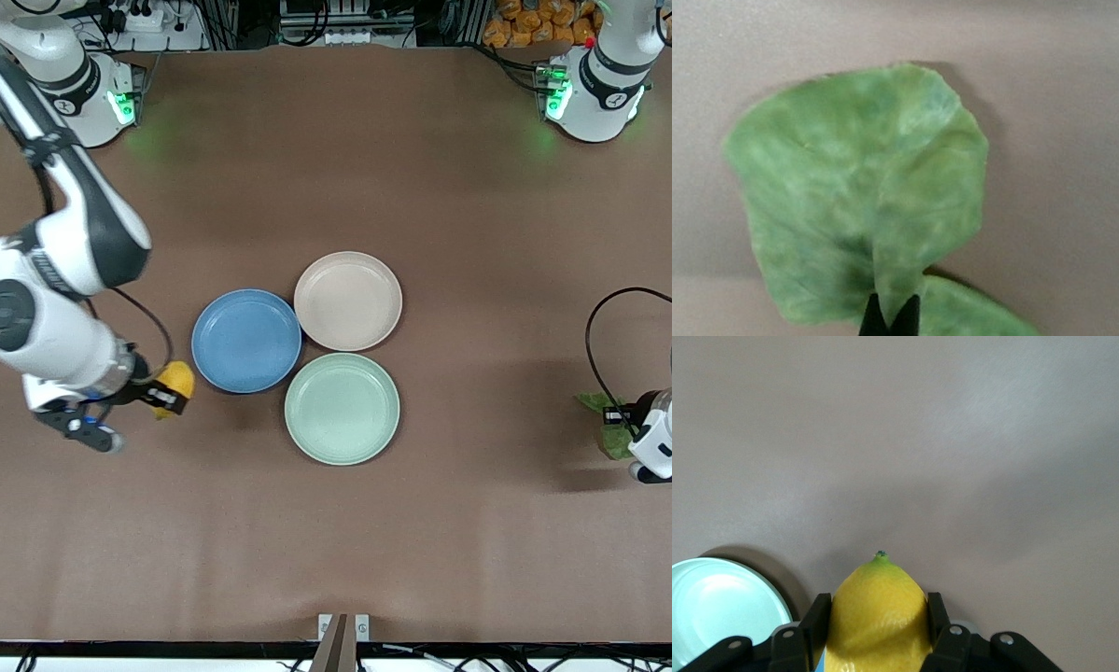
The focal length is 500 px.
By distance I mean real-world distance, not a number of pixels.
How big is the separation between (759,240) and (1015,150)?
94 mm

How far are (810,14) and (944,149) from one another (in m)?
0.058

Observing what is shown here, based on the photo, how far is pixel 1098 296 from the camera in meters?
0.192

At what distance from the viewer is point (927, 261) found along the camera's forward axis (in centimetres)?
16.0

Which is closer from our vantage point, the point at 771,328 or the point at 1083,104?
the point at 1083,104

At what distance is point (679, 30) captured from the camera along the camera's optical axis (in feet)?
0.514

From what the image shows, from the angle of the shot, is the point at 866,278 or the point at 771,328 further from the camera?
the point at 771,328

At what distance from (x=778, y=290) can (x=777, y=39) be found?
0.286 feet

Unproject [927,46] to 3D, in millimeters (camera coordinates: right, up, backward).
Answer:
(10, 38, -155)

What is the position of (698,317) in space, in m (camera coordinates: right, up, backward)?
(-0.079, -0.060, -0.205)

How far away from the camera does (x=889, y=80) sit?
0.157m

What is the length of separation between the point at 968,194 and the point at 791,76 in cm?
6.9

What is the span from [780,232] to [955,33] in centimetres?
8.8

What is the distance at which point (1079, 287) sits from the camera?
0.626 ft

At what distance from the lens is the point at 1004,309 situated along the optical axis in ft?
0.637

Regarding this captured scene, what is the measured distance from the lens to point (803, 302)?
0.585ft

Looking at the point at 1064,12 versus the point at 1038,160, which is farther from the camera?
the point at 1038,160

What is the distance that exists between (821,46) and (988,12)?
0.175 feet

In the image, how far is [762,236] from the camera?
17.5cm

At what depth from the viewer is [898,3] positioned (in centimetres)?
15.0

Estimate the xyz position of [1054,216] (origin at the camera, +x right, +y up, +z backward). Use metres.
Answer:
(0.058, -0.017, -0.178)

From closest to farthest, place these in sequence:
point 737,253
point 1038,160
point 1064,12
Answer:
point 1064,12, point 1038,160, point 737,253

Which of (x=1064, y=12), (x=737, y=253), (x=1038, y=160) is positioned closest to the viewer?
(x=1064, y=12)
